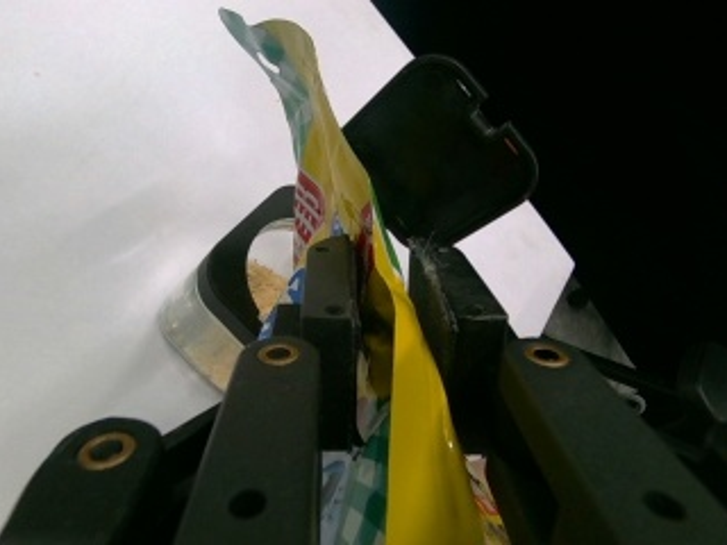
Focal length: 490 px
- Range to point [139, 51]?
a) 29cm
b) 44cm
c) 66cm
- a
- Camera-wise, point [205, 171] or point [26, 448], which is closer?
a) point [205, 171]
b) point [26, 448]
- b
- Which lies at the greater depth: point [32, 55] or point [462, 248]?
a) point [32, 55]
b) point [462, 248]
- b
